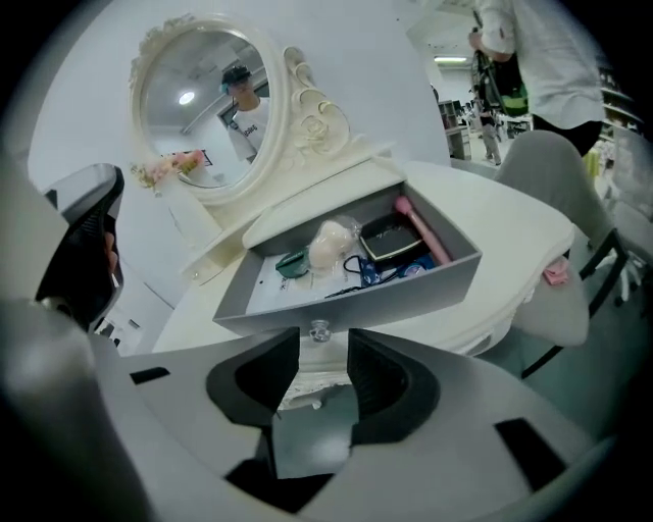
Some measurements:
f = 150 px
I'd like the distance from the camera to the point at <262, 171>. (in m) I'd say 0.366 m.
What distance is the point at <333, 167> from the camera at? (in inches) About 14.9 in from the camera.
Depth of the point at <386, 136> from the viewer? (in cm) Around 34.5 cm.
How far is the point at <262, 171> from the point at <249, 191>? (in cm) 7.0 cm or so.
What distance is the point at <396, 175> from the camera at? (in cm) Maybe 16.0 cm.
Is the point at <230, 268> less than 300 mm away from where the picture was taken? no
